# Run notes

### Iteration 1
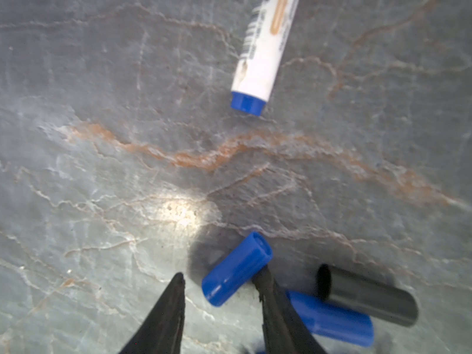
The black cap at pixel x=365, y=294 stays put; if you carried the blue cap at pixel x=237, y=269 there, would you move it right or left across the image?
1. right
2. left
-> 1.

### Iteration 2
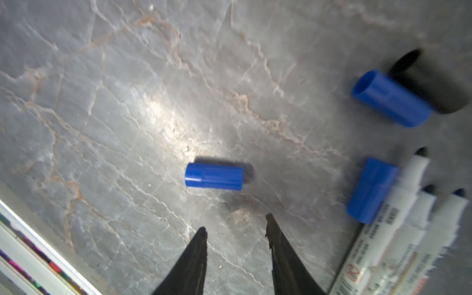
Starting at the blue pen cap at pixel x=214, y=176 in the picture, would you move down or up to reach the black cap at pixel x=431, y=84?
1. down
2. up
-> 2.
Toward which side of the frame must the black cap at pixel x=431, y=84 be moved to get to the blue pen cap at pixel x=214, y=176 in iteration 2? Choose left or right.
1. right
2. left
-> 2.
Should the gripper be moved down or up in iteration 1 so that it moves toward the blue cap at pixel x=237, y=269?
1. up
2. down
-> 1.
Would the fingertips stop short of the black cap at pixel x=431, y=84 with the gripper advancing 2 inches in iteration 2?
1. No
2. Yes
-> 1.
